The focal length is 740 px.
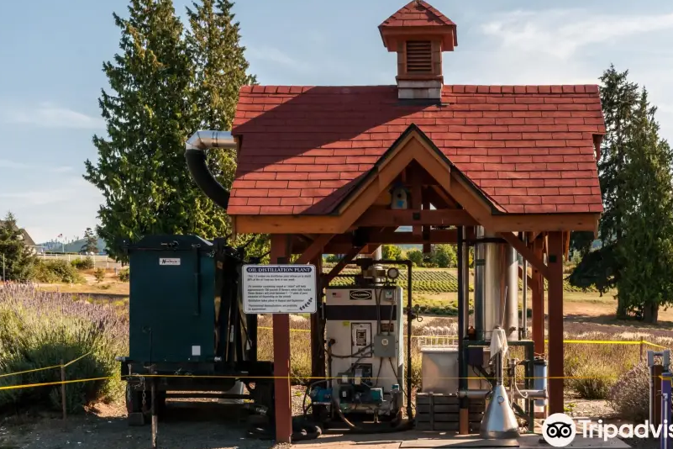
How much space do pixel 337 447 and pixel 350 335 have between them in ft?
6.46

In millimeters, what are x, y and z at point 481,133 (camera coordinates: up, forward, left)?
(1365, 11087, -2177)

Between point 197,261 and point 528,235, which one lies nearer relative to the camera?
point 197,261

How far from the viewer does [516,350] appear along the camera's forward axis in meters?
16.9

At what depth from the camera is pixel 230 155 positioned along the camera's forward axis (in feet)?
110

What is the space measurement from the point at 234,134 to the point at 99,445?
15.8ft

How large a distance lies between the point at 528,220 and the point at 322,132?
3436mm

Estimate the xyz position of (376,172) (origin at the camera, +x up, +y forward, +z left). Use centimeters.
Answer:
(67, 965, -52)

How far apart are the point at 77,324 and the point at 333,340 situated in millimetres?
4704

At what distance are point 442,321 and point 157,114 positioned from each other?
49.1ft

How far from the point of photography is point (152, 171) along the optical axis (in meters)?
31.5

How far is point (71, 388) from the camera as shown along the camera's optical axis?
37.9 ft

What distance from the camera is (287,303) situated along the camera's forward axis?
987 cm

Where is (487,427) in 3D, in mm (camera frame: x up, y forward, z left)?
(-2587, 9485, -1929)

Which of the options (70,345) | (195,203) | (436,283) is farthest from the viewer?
(436,283)

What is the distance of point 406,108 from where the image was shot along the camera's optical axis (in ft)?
38.5

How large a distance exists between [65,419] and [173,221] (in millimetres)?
21387

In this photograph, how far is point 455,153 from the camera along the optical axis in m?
10.7

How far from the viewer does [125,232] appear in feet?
101

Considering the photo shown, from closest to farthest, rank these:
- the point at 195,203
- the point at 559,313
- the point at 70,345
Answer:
the point at 559,313
the point at 70,345
the point at 195,203

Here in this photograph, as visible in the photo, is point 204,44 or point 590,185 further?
point 204,44

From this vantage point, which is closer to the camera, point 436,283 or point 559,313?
point 559,313

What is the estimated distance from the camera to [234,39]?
38.5 meters
